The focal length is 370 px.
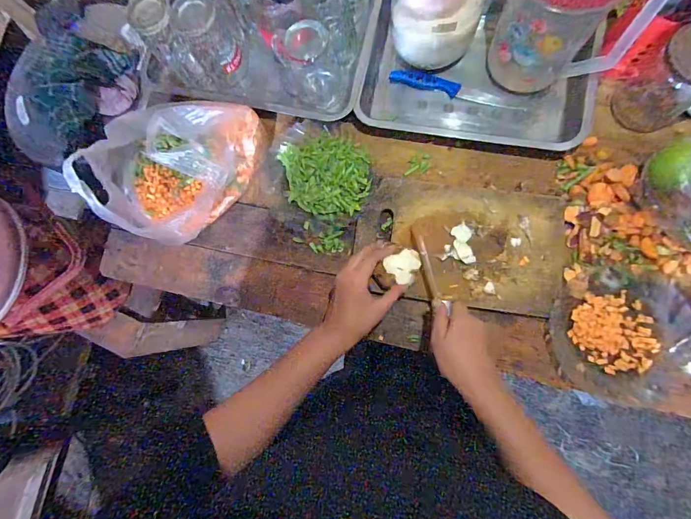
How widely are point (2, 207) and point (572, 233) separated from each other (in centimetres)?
98.7

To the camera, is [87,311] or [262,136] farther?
[87,311]

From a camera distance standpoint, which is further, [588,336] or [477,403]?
[588,336]

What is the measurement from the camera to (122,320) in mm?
937

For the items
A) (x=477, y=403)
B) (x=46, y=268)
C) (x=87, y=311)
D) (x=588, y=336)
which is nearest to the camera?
(x=477, y=403)

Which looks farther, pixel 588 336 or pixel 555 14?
pixel 588 336

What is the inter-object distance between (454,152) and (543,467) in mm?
446

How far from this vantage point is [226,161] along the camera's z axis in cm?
53.5

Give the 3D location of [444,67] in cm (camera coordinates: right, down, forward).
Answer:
(16.0, -31.0, 59.8)

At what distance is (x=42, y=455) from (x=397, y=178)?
1.432 meters

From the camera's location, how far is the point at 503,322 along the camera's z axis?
543mm

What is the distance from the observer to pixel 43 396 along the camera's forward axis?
1154mm

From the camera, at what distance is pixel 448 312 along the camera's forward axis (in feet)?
1.569

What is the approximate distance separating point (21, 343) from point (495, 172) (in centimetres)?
127.6

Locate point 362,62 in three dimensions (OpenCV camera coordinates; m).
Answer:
(0.029, -0.320, 0.599)

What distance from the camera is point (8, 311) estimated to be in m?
0.660

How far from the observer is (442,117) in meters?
0.611

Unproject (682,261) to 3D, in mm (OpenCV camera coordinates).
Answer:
(481, 3, 536)

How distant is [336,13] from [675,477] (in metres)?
1.585

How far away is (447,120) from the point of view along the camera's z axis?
0.609 metres

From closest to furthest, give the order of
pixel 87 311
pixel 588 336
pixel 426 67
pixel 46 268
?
pixel 588 336
pixel 426 67
pixel 46 268
pixel 87 311

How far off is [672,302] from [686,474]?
1076 mm

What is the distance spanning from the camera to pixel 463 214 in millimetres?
564
